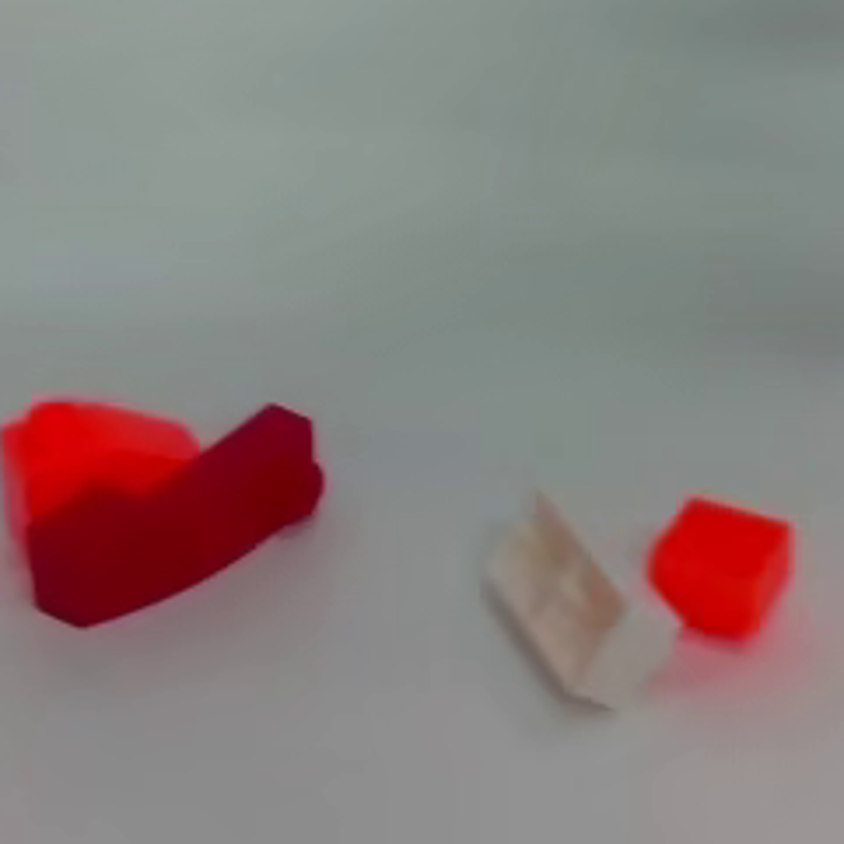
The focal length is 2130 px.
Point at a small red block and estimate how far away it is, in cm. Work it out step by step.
Position in the image: (719, 569)
Edge pixels: (653, 547), (782, 590)
Apparent span = sqrt((782 - 653)**2 + (590 - 547)**2) = 136 px
Real span ~ 1.9 cm
Depth = focal length * real span / apparent span = 2130 * 1.9 / 136 = 29.8 cm
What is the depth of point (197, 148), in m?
0.464
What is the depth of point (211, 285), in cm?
40.8
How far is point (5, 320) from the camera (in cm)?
40.2
